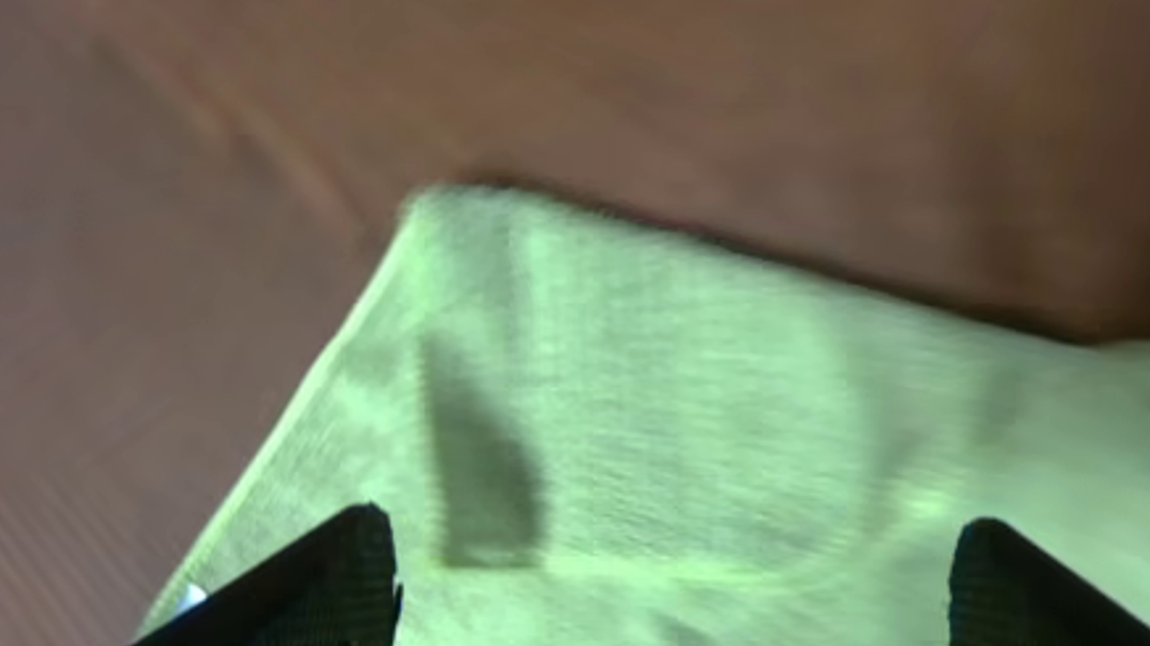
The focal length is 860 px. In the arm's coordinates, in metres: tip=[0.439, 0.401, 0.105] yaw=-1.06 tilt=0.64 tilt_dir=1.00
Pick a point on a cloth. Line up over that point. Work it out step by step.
Cloth: at (681, 444)
Where the gripper would land: (825, 477)
Error right in the image ≈ -0.035 m
Error up in the image ≈ 0.007 m
Image right, in the arm's axes = (cos(yaw), sin(yaw)) = (cos(-1.06), sin(-1.06)) = (0.489, -0.872)
Image up, in the arm's axes = (-sin(yaw), cos(yaw)) = (0.872, 0.489)
Move = error right × image right + error up × image up = -0.035 × (0.489, -0.872) + 0.007 × (0.872, 0.489) = (-0.011, 0.034) m
Target = tip + move = (0.439, 0.401) + (-0.011, 0.034) = (0.428, 0.435) m
Distance to move = √((-0.011)² + 0.034²) = 0.036 m
Lined up before moving (within 0.02 m)? 0.036 ≥ 0.02, so no
